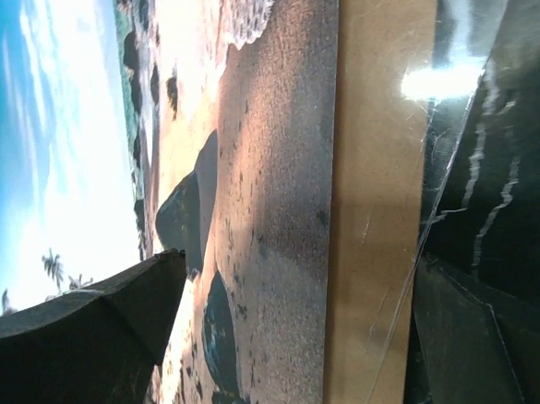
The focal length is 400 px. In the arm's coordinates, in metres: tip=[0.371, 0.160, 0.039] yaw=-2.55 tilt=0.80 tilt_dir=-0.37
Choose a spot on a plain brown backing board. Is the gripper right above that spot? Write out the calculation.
Plain brown backing board: at (386, 14)
Going straight down, the gripper lands at: (318, 244)
Offset right in the picture: about 0.025 m
Offset up in the picture: about 0.086 m
Picture right, in the arm's axes = (cos(yaw), sin(yaw)) = (cos(-2.55), sin(-2.55)) = (-0.830, -0.558)
Picture up, in the arm's axes = (-sin(yaw), cos(yaw)) = (0.558, -0.830)
Move = offset right * picture right + offset up * picture up = 0.025 * (-0.830, -0.558) + 0.086 * (0.558, -0.830) = (0.027, -0.085) m
Goal = tip + move = (0.371, 0.160) + (0.027, -0.085) = (0.398, 0.075) m
Length of the move = sqrt(0.027^2 + (-0.085)^2) = 0.089 m
Lined up (within 0.02 m)? 0.089 >= 0.02, so no
